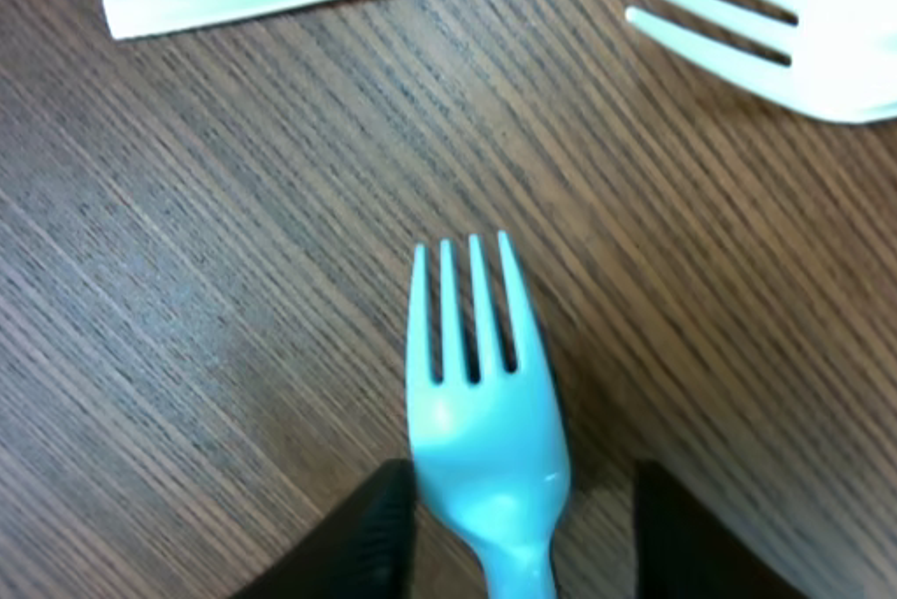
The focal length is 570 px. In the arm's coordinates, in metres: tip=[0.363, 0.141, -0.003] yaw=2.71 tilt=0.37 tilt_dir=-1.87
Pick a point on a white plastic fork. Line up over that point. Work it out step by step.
White plastic fork: pixel (485, 422)
Going straight down, the gripper lands at: (521, 486)
Gap right in the image ≈ -0.006 m
Gap up in the image ≈ 0.011 m
Image right, in the arm's axes = (cos(yaw), sin(yaw)) = (cos(2.71), sin(2.71)) = (-0.908, 0.418)
Image up, in the arm's axes = (-sin(yaw), cos(yaw)) = (-0.418, -0.908)
Move = gap right * image right + gap up * image up = -0.006 * (-0.908, 0.418) + 0.011 * (-0.418, -0.908) = (0.001, -0.012) m
Target = tip + move = (0.363, 0.141) + (0.001, -0.012) = (0.364, 0.129) m
Distance to move = sqrt(0.001^2 + (-0.012)^2) = 0.012 m
Lined up before moving (within 0.02 m)? 0.012 < 0.02, so yes
